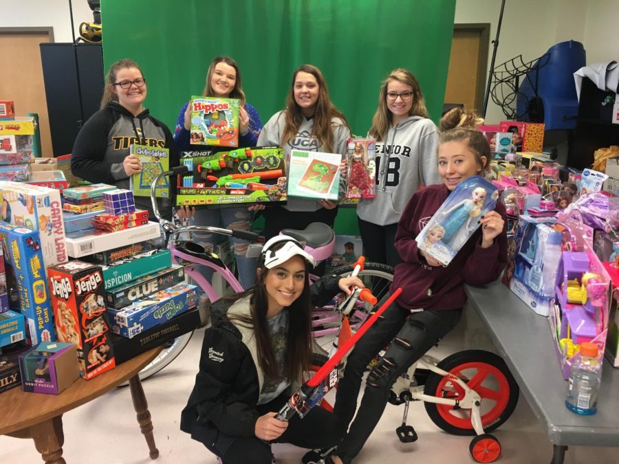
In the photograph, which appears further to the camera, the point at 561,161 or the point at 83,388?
the point at 561,161

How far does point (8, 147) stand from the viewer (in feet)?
5.62

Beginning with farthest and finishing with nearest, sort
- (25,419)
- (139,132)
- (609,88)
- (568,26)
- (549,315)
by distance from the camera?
(568,26) → (609,88) → (139,132) → (549,315) → (25,419)

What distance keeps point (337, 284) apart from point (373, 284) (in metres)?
0.86

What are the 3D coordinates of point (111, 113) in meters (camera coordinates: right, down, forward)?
(-0.98, -0.58, 2.43)

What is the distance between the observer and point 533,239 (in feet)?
5.45

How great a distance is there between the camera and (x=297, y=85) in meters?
2.44

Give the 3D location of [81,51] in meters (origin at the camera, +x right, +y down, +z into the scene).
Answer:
(-1.76, -1.39, 3.82)

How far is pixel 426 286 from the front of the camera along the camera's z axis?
1861mm

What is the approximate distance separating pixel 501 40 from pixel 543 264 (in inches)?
139

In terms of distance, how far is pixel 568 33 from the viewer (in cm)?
421

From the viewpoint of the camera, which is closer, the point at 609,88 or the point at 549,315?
the point at 549,315

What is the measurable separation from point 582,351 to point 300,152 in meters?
1.60

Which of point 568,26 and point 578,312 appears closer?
point 578,312

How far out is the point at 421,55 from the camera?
3.22 meters

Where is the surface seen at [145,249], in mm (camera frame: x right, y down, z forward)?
(-517, 56, 1560)

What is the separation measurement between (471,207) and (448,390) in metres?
0.83

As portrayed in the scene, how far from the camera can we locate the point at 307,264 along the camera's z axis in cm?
152

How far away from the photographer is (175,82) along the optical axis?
340 centimetres

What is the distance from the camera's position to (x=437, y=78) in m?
3.22

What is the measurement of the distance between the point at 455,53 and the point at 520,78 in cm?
63

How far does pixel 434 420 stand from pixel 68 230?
5.16ft

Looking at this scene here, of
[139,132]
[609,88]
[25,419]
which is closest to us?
[25,419]
